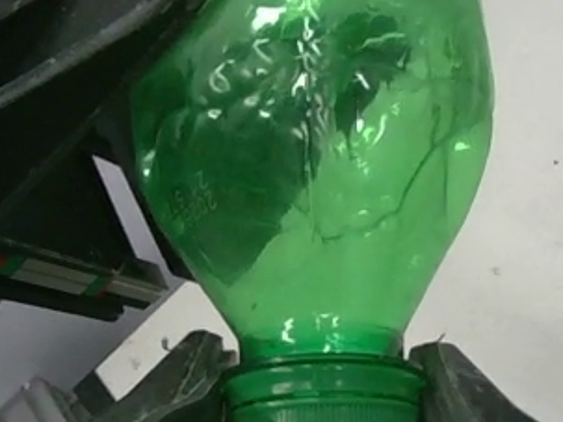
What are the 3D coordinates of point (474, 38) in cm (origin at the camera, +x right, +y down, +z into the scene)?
(3.4, -3.0, 14.2)

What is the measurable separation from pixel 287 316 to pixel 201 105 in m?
0.037

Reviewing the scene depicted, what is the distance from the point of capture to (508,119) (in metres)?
0.600

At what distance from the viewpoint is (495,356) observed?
471mm

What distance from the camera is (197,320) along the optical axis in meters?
0.626

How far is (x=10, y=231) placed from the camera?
16.6cm

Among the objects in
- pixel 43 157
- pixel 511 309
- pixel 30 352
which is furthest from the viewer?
pixel 30 352

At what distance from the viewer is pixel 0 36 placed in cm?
15.4

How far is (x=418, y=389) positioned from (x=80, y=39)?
83 mm

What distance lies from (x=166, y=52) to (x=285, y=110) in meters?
0.026

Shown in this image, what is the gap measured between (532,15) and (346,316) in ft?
1.994

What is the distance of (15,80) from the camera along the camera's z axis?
0.462 feet

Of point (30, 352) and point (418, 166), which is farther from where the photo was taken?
point (30, 352)

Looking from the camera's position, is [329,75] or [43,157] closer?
[329,75]

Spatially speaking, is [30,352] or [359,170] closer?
[359,170]

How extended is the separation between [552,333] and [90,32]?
0.384 meters

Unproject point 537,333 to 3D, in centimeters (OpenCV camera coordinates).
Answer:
(15.3, 7.3, 46.6)

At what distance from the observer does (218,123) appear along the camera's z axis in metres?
0.132

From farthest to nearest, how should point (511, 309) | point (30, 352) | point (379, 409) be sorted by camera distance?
1. point (30, 352)
2. point (511, 309)
3. point (379, 409)

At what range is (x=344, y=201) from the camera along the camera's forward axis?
0.125 metres

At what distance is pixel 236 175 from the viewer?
0.426 feet

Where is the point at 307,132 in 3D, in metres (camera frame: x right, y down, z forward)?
(0.004, -0.012, 0.127)

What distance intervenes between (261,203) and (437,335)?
0.396 meters
